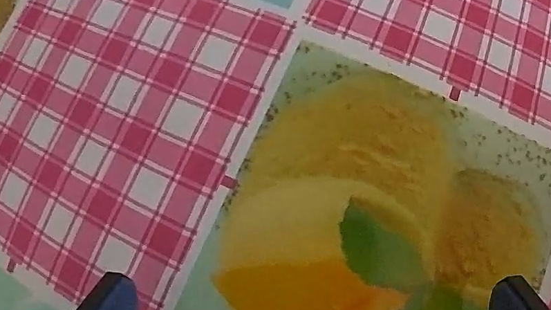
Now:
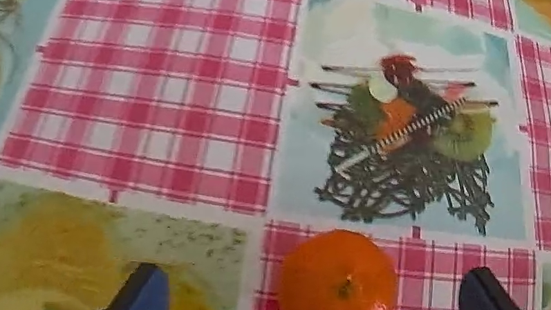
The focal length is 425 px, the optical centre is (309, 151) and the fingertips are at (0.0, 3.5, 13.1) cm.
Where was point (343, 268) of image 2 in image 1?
out of view
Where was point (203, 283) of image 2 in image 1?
[532, 205]
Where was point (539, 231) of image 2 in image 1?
out of view
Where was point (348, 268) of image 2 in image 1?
out of view
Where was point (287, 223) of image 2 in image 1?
out of view
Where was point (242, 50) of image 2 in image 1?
out of view
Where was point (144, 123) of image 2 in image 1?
[484, 28]
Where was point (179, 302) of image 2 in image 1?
[508, 220]
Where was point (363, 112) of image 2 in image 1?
out of view
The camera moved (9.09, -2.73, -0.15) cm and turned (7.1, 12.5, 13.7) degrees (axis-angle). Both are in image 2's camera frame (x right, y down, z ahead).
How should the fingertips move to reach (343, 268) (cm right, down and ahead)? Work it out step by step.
Match in image 1: out of view, so can't triangulate
Depth by eye ~ 12.5 cm
Right of the camera = (x - centre x) * depth / focal length = (343 - 309) * 12.5 / 425 = 1.0 cm
Down from the camera = (y - centre y) * depth / focal length = (268 - 151) * 12.5 / 425 = 3.4 cm
From the fingertips = (right, down, depth) - fingertips = (1.0, 3.4, 12.5) - (0.0, 3.5, 13.1) = (1.0, -0.1, -0.6) cm
Between the fingers? yes
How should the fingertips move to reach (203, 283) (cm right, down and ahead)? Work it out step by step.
Match in image 1: (532, 205)
Lens distortion: too large to triangulate
Depth by eye ~ 14.7 cm
Right of the camera ~ -3.9 cm
Down from the camera ~ 4.8 cm
From the fingertips = (right, down, depth) - fingertips = (-3.9, 4.8, 14.7) - (0.0, 3.5, 13.1) = (-3.9, 1.3, 1.6) cm
Between the fingers? maybe
